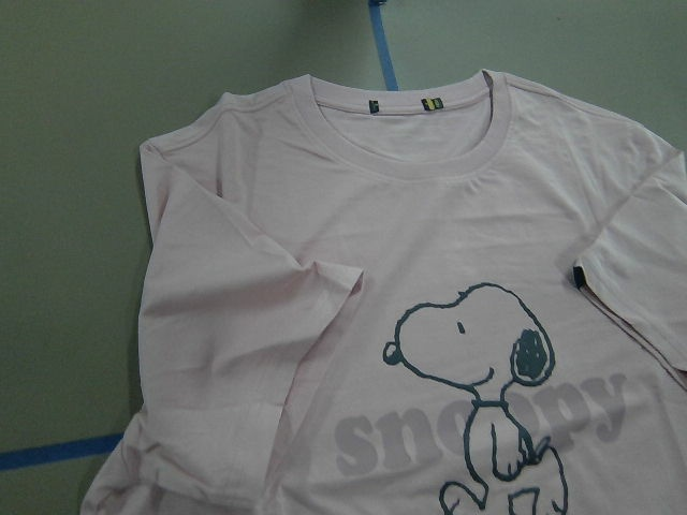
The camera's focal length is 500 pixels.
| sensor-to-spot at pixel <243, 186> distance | 0.363 m |
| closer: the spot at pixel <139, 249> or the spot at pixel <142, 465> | The spot at pixel <142, 465> |
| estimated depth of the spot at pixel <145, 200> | 0.350 m |
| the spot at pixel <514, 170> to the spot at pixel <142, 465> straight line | 0.343 m |
